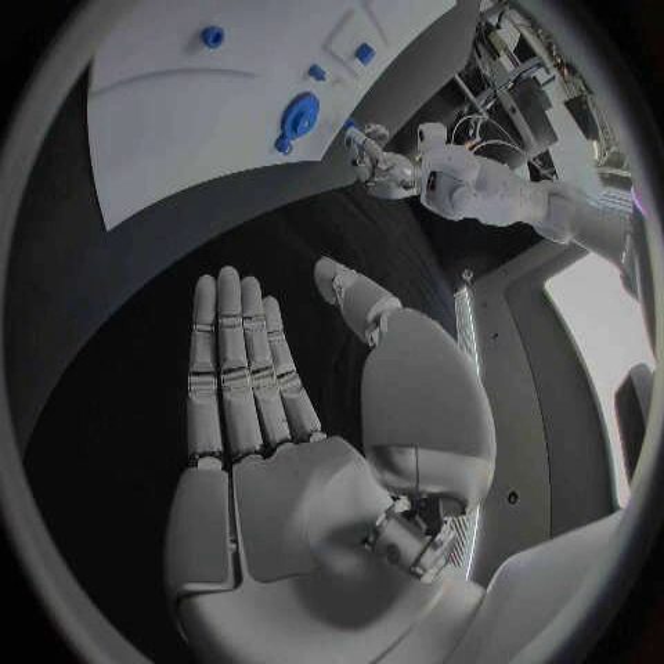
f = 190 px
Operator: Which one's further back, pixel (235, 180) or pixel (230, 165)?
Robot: Pixel (235, 180).
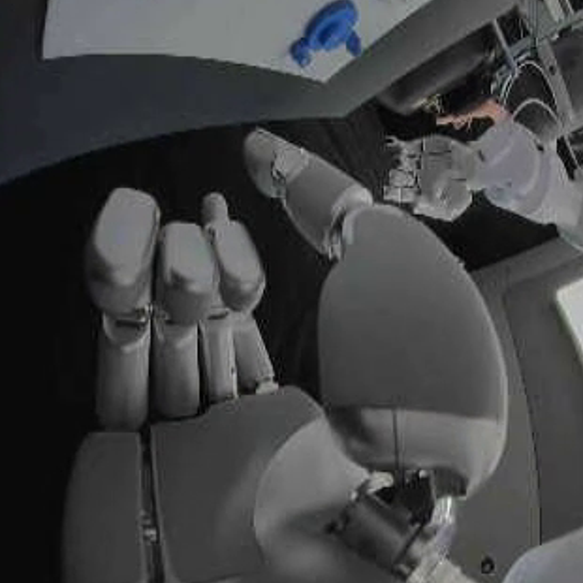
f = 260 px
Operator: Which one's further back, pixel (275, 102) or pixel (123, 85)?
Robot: Pixel (275, 102).
